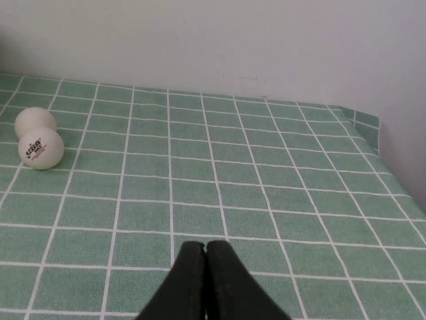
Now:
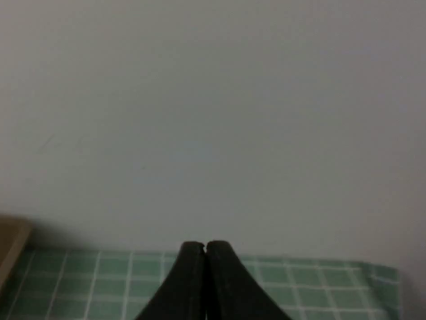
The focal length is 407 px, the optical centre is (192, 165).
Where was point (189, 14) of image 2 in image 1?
out of view
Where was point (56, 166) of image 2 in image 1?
out of view
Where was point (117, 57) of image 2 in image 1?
out of view
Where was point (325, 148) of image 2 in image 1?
out of view
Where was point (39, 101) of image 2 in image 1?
out of view
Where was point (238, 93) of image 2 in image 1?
out of view
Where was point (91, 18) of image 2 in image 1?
out of view
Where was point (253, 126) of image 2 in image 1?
out of view
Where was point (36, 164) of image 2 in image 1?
out of view
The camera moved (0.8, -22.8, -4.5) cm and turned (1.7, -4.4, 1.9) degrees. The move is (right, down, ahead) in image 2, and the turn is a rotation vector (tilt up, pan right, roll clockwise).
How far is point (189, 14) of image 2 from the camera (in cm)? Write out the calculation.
Same point in image 1: out of view, so can't triangulate
Estimated depth ≈ 41.8 cm
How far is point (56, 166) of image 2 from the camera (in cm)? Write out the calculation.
Same point in image 1: out of view, so can't triangulate
Estimated depth ≈ 52.6 cm
